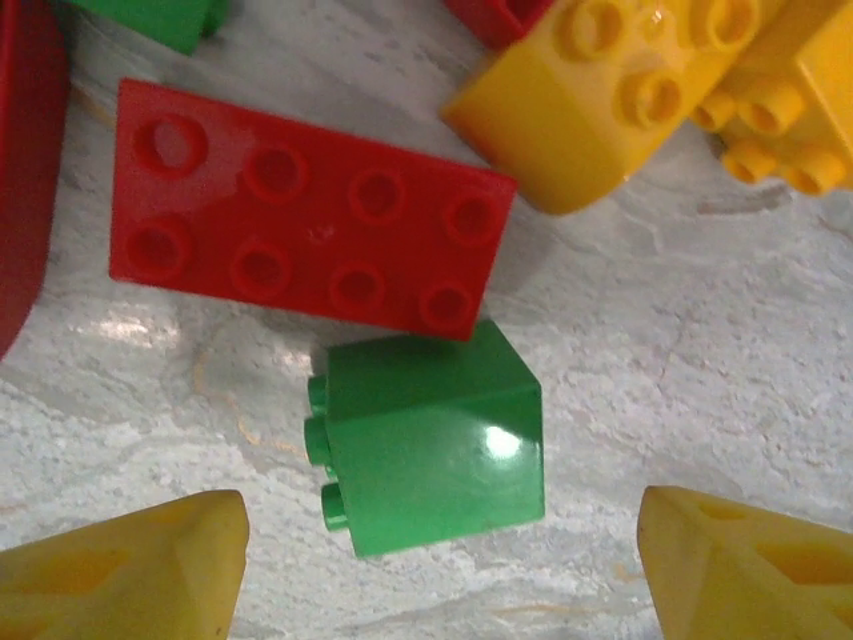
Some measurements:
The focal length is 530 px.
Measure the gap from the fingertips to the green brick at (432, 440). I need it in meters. about 0.014 meters
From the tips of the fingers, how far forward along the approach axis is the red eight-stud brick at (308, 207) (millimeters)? about 16 millimeters
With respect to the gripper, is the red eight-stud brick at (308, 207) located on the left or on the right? left
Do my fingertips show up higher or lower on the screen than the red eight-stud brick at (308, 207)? lower
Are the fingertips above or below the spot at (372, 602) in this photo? above
